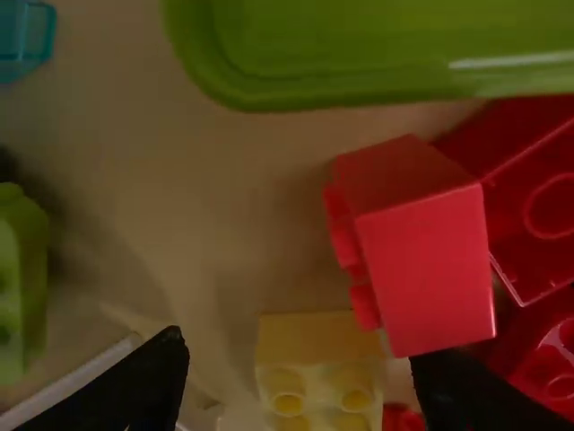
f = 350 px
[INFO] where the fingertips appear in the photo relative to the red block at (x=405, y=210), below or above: below
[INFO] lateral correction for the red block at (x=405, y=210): right
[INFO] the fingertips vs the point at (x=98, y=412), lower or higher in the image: higher
